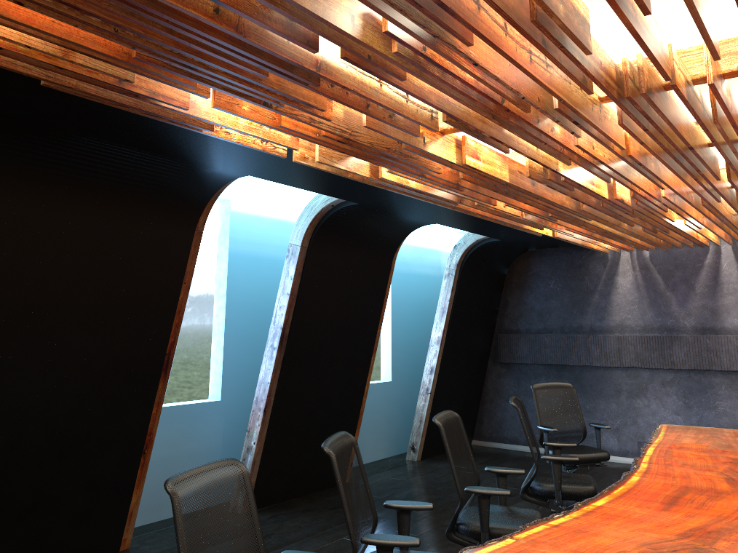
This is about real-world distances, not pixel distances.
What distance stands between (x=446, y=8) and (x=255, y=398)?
5388 mm

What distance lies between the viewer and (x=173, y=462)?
6736 mm

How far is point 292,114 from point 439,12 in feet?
4.18

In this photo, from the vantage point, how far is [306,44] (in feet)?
8.02

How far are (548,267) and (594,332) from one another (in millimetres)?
1192

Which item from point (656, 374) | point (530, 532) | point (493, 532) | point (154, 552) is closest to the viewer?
point (530, 532)

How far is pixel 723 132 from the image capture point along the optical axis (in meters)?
3.55

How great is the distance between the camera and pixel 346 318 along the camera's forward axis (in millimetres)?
7442

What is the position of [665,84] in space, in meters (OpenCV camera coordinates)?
(1.58, -1.01, 3.29)

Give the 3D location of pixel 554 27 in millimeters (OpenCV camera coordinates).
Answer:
(721, -957, 2359)

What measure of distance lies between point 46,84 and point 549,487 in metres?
4.75

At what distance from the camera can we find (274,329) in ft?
22.1

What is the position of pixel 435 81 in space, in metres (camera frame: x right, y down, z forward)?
(0.31, -0.89, 2.83)

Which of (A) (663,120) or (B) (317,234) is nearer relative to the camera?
(A) (663,120)

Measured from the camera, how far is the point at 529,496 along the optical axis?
18.8ft

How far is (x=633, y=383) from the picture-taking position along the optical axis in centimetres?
936

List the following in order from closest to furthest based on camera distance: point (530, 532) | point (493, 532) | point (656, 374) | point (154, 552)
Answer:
point (530, 532) < point (493, 532) < point (154, 552) < point (656, 374)

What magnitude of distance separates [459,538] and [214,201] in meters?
3.22

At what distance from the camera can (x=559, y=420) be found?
7.35 metres

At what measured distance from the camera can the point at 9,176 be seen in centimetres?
416

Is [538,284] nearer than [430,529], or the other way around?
[430,529]

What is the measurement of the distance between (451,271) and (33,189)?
6.11 metres

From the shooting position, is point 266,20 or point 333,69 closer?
point 266,20
